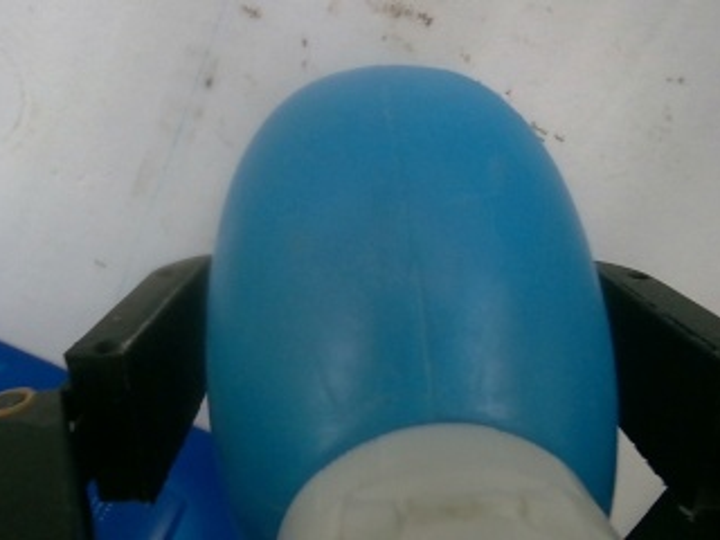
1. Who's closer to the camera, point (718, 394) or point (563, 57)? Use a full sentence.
Between point (718, 394) and point (563, 57), the one more in the foreground is point (718, 394).
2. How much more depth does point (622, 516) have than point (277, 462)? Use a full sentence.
How much farther point (622, 516) is than point (277, 462) from the camera: 201 mm.
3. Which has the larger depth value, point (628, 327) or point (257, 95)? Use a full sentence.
Between point (628, 327) and point (257, 95), the one lying at greater depth is point (257, 95).
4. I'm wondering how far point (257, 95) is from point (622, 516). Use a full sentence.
Point (622, 516) and point (257, 95) are 283 mm apart.
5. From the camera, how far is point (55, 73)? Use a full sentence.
The distance from the camera to point (55, 73) is 193 mm.
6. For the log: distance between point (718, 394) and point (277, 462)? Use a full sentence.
The actual distance between point (718, 394) and point (277, 462) is close to 63 mm.
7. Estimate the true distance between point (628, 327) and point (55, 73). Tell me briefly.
Straight-line distance, point (628, 327) to point (55, 73): 220 mm.
